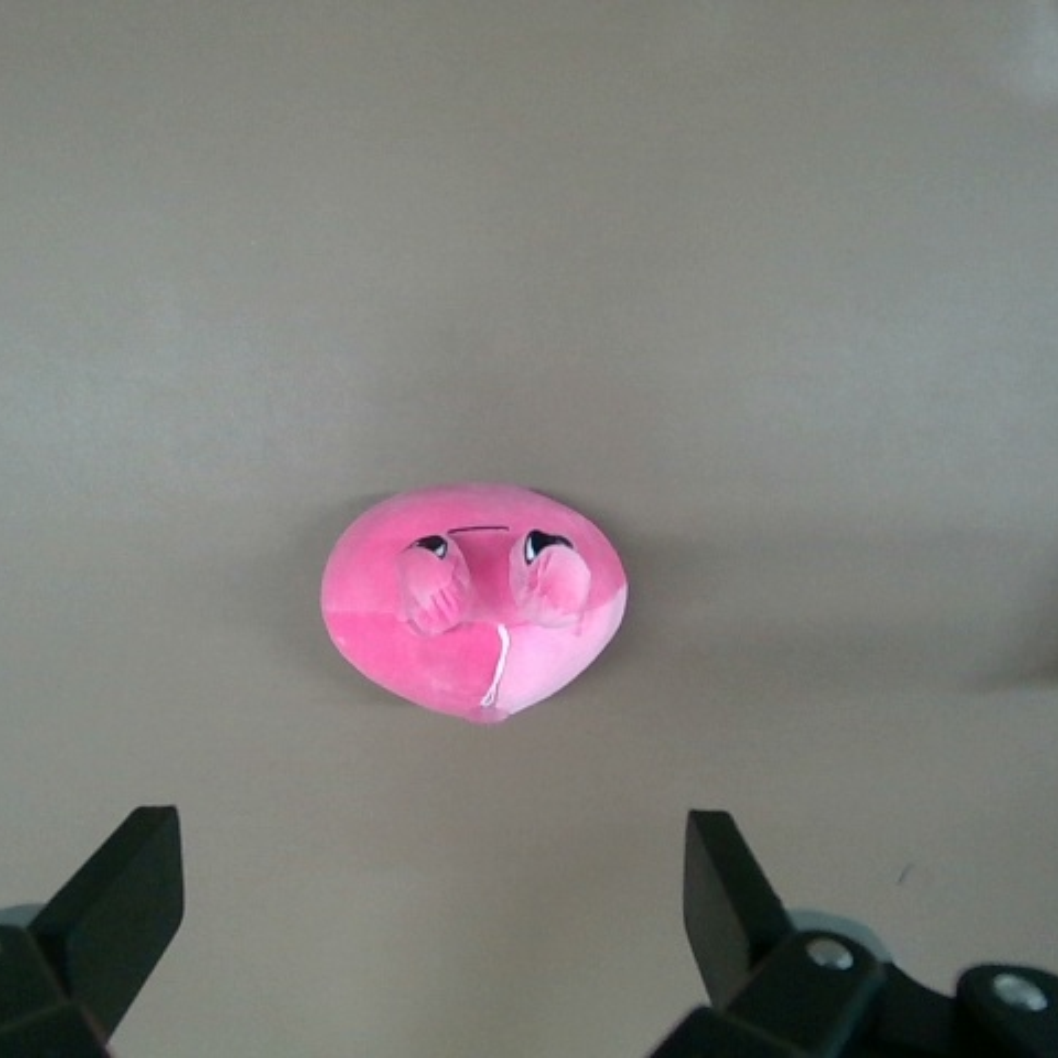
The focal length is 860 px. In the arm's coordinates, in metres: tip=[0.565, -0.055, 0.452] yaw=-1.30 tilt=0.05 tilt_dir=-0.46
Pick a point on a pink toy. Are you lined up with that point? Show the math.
Pink toy: pixel (472, 596)
Where the gripper would land: (451, 634)
Gap right in the picture ≈ 0.011 m
Gap up in the picture ≈ 0.015 m
Picture right, in the arm's axes = (cos(yaw), sin(yaw)) = (cos(-1.30), sin(-1.30)) = (0.267, -0.964)
Picture up, in the arm's axes = (-sin(yaw), cos(yaw)) = (0.964, 0.267)
Move = gap right × picture right + gap up × picture up = 0.011 × (0.267, -0.964) + 0.015 × (0.964, 0.267) = (0.017, -0.007) m
Target = tip + move = (0.565, -0.055) + (0.017, -0.007) = (0.582, -0.062) m
Distance to move = √(0.017² + (-0.007)²) = 0.018 m
Lined up (within 0.02 m)? 0.018 < 0.02, so yes
